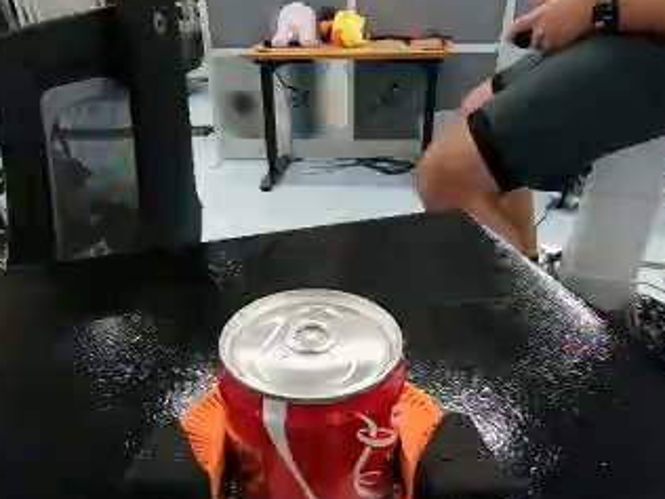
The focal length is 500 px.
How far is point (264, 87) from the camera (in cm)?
262.8
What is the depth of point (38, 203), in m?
0.516
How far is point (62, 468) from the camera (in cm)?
24.0
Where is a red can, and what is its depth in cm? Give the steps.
Location: (314, 356)
Endpoints: (232, 448), (394, 448)
Size in the image = 394 - 232 = 162 px
Actual size ≈ 4.9 cm
Distance from the camera = focal length · actual size / size in the image = 500 · 4.9 / 162 = 15.1 cm
